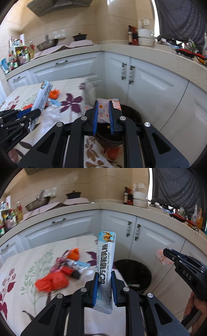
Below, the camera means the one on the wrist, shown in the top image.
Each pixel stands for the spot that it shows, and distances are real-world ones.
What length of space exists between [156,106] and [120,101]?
0.39 metres

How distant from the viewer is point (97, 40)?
1.13 meters

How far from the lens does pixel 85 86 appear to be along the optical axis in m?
0.46

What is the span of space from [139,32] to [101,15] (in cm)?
57.2

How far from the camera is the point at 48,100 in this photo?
0.25 metres

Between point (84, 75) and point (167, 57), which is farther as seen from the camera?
point (84, 75)

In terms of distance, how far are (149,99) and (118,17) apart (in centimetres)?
92.2

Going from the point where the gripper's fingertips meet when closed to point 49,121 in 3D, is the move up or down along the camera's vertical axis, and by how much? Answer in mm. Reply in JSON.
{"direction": "down", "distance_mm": 78}

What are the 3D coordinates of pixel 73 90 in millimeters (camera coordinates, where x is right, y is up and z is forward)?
(-141, -35, 354)

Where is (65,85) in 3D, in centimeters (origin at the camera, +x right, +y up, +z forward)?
(-20.9, -1.4, 40.1)

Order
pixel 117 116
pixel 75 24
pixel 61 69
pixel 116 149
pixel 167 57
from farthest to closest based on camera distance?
pixel 75 24, pixel 61 69, pixel 116 149, pixel 167 57, pixel 117 116

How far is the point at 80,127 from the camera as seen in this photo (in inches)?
2.40

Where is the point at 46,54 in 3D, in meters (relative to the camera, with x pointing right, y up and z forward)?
(-0.547, 0.279, 0.583)

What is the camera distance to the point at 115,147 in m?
0.29

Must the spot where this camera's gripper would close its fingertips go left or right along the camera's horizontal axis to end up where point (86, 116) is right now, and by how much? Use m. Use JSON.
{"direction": "left", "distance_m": 0.020}

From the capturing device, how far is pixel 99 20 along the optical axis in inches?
35.05

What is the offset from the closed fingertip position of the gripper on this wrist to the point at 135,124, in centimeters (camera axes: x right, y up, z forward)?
(2.9, -0.3, -6.5)

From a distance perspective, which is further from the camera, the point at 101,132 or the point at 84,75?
the point at 84,75

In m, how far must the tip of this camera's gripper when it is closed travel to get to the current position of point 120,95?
0.56

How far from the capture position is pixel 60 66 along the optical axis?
26.10 inches

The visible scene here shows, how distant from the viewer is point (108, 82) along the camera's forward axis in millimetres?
865

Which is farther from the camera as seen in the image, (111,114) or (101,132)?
(101,132)

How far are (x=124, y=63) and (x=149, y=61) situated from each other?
20.6 cm

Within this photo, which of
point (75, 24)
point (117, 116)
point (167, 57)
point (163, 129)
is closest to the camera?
point (117, 116)

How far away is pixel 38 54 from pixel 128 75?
921mm

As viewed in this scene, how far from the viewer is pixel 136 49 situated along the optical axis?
33.7cm

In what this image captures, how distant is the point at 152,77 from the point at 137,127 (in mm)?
334
